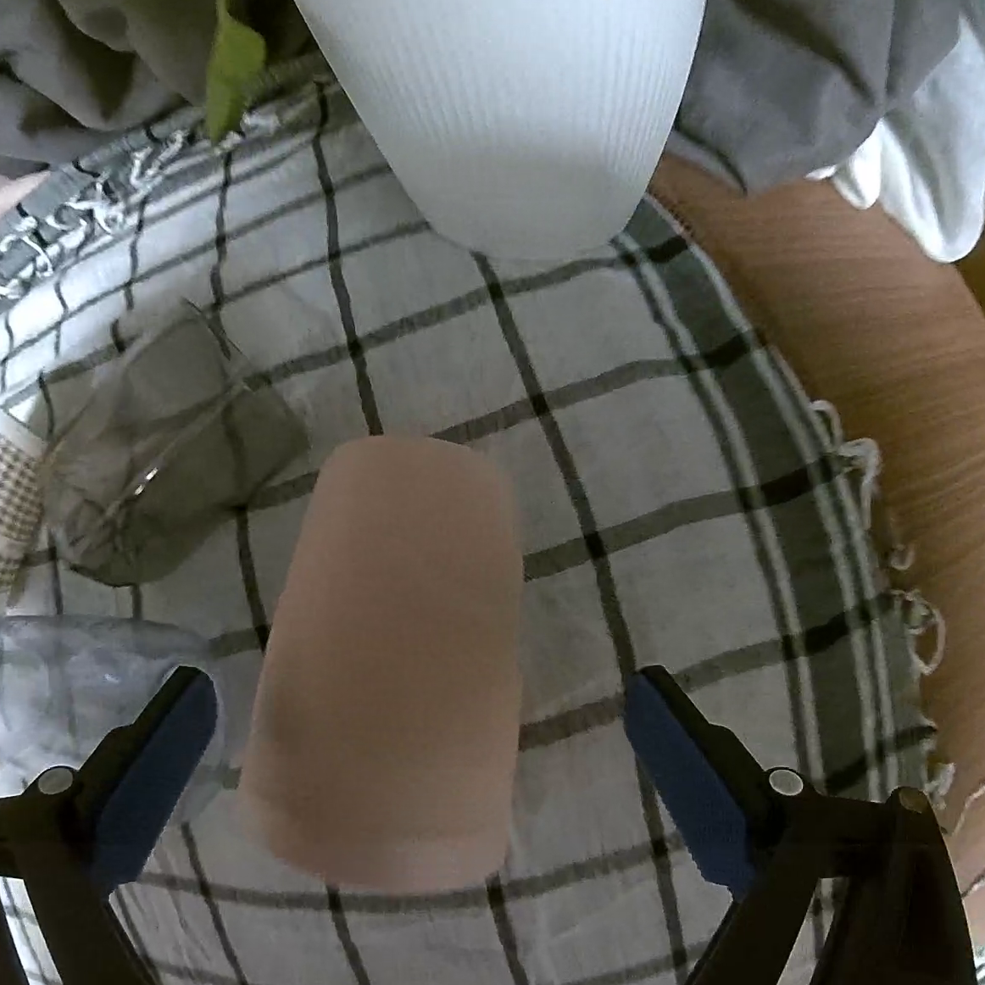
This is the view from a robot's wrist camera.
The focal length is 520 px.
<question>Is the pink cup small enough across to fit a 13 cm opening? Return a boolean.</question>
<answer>True</answer>
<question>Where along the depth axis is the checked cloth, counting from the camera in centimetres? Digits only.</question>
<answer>16.5</answer>
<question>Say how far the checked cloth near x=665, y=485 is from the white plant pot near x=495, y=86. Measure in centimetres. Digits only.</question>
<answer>13.8</answer>
